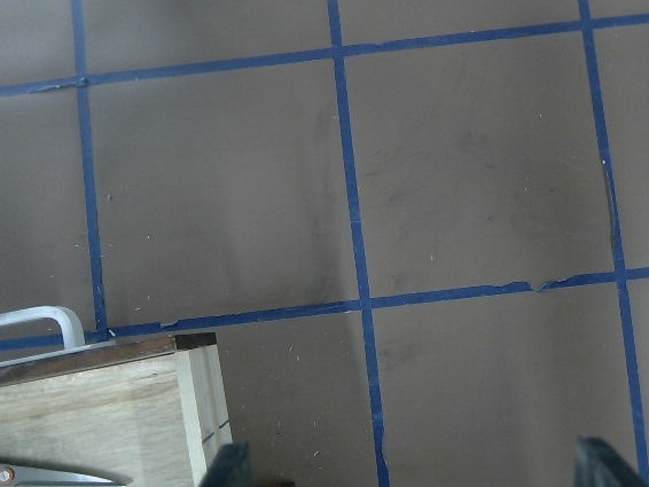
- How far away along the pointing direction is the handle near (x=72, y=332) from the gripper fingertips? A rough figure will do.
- The handle near (x=72, y=332) is 17 cm ahead.
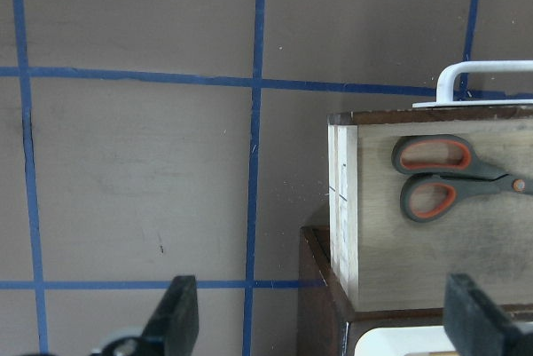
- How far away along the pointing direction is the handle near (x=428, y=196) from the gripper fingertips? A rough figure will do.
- The handle near (x=428, y=196) is 21 cm ahead.
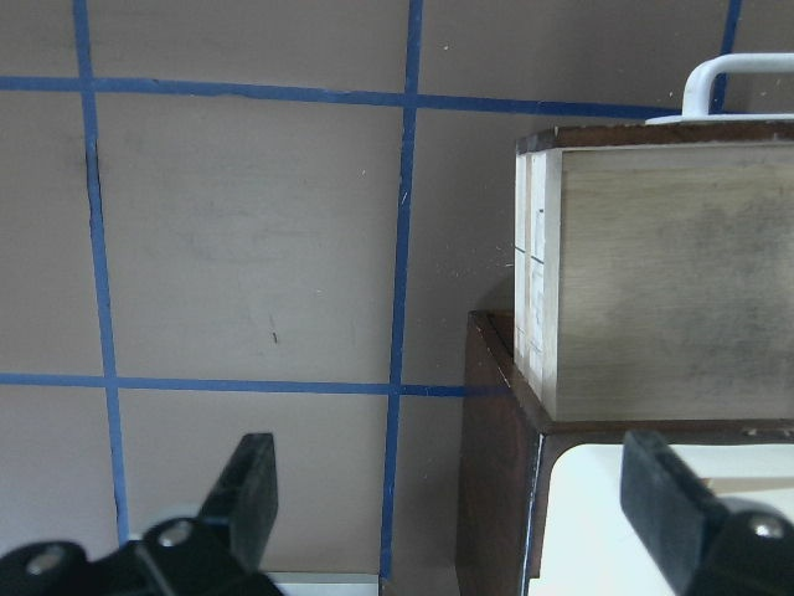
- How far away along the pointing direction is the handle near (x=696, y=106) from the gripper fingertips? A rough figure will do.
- The handle near (x=696, y=106) is 16 cm ahead.
